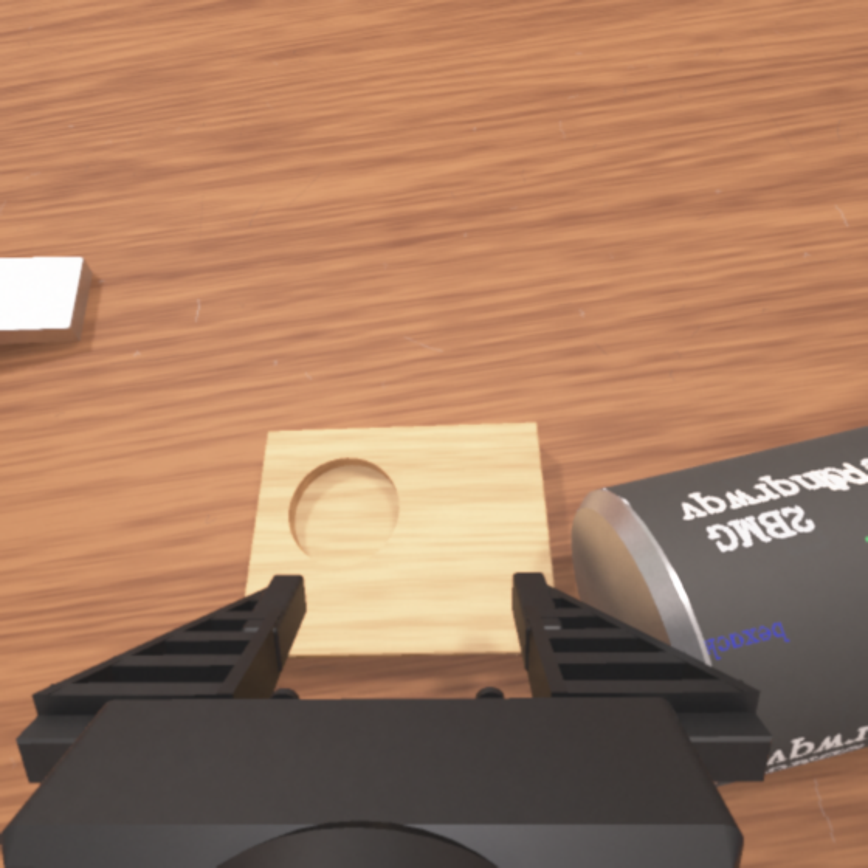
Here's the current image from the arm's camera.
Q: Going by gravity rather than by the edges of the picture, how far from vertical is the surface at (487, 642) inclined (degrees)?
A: 90°
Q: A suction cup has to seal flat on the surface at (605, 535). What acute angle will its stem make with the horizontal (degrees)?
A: 0°
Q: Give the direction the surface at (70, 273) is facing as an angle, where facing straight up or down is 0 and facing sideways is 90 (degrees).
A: 12°
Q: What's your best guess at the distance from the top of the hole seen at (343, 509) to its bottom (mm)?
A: 8 millimeters
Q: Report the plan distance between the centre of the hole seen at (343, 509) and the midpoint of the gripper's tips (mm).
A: 41 millimeters
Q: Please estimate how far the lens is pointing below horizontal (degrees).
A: 65°
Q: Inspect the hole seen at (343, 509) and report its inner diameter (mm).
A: 39 millimeters
